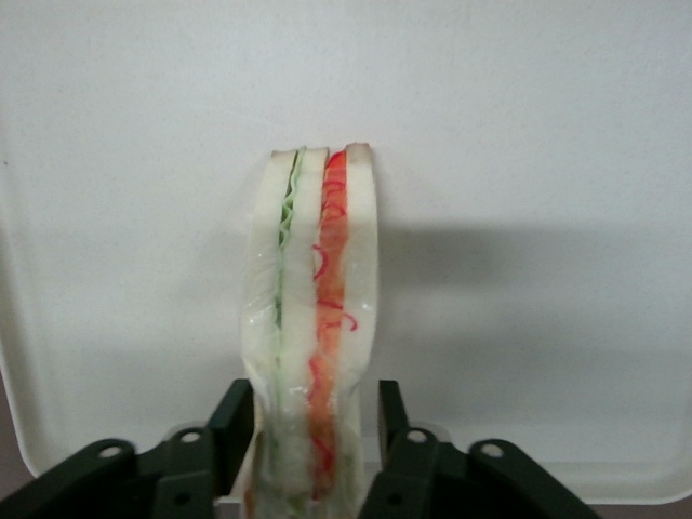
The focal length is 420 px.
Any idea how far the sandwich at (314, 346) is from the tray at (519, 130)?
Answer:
About 14 cm
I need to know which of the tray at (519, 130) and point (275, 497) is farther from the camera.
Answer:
The tray at (519, 130)
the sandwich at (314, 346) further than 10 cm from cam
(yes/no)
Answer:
Yes
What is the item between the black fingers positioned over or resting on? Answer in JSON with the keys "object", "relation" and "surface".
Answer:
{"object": "sandwich", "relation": "on", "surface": "white tray"}
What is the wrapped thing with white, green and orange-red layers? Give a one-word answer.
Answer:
Sandwich
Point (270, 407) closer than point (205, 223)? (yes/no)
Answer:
Yes
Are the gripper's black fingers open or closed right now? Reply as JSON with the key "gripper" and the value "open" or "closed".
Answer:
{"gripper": "open"}
